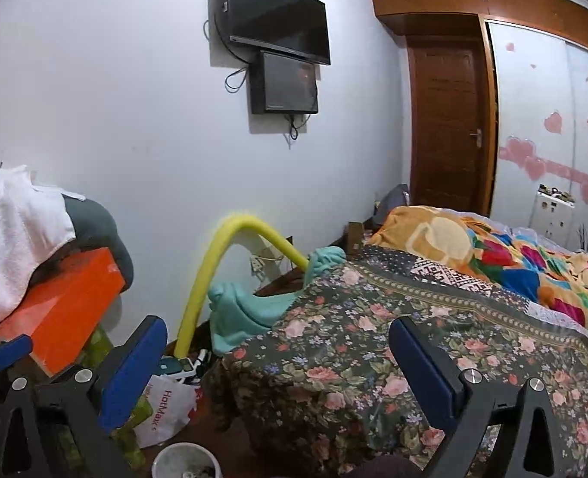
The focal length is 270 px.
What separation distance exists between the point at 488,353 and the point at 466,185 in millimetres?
2588

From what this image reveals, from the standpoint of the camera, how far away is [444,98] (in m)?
2.218

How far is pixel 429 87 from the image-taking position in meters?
2.276

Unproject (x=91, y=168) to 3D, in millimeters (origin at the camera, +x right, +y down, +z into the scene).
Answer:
(-626, -226, 629)

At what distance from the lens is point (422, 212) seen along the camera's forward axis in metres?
0.904

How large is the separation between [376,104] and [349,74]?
504 mm

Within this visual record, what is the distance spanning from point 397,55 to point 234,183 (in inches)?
100.31

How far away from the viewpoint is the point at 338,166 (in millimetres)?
1723

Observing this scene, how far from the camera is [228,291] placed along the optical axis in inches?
37.09

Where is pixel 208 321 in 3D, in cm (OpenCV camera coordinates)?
(-38.8, 37.8, 113.4)

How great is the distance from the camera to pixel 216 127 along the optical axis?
962mm

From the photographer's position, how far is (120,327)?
2.658 feet

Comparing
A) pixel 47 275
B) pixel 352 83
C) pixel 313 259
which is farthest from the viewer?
pixel 352 83

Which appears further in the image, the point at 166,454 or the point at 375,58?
the point at 375,58

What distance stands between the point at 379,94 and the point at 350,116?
2.051 ft

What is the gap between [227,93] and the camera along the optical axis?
95.5cm

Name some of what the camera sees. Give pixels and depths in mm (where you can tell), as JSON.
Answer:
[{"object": "white plastic bag", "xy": [166, 404], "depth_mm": 667}, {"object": "cup", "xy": [188, 473]}]

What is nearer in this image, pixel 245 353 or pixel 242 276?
pixel 245 353
